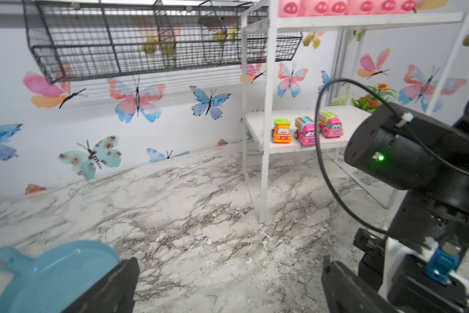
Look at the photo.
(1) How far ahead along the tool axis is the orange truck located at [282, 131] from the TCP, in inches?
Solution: Roughly 9.7 inches.
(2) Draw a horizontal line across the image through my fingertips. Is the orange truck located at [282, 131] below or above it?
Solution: The orange truck located at [282, 131] appears above the fingertips in the image.
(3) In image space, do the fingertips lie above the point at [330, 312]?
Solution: Yes.
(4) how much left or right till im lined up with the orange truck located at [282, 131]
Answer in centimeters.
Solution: It comes to 8.8 centimeters to the right.
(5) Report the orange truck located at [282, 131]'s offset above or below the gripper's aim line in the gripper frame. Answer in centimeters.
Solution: It's 2.6 centimeters down in the gripper's frame.
